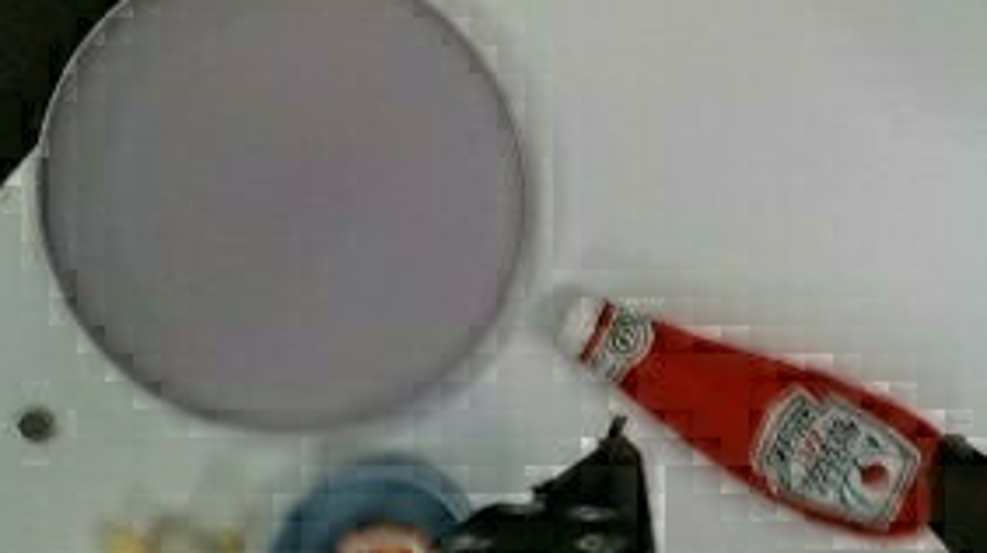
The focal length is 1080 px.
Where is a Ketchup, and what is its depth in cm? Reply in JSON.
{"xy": [827, 446], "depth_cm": 51.9}
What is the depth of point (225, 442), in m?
0.545
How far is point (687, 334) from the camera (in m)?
0.534
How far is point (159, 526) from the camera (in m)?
0.543
